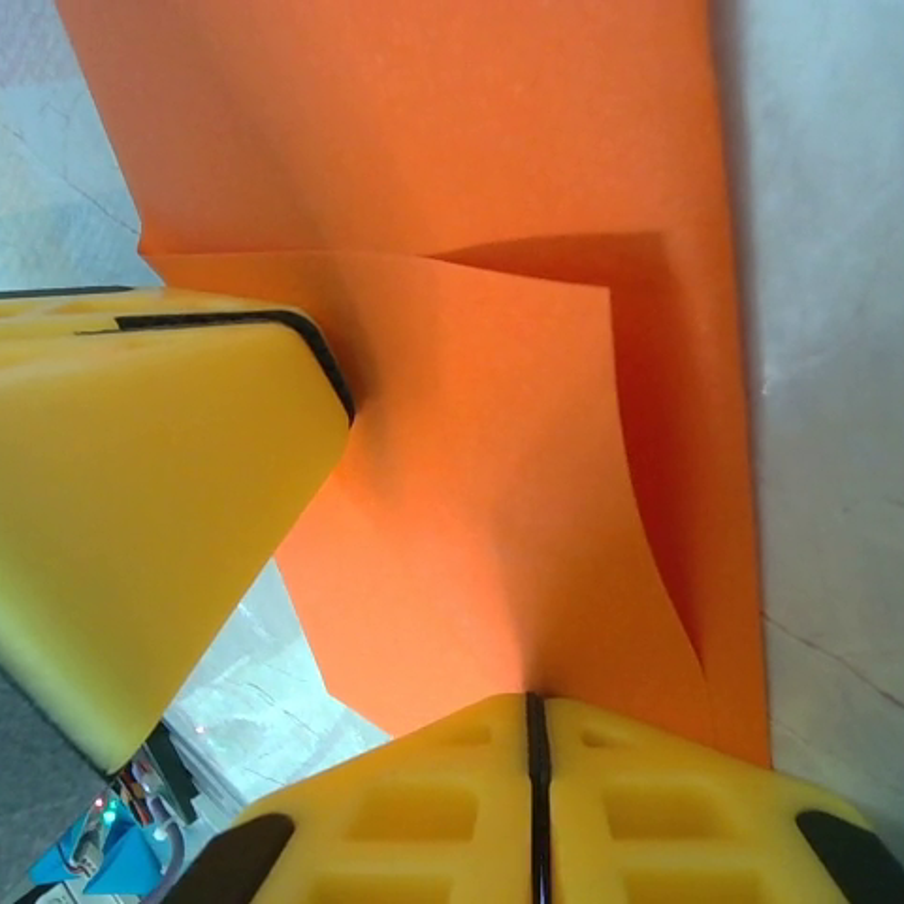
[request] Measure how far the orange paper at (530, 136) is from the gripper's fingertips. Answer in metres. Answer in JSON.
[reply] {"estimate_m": 0.070}
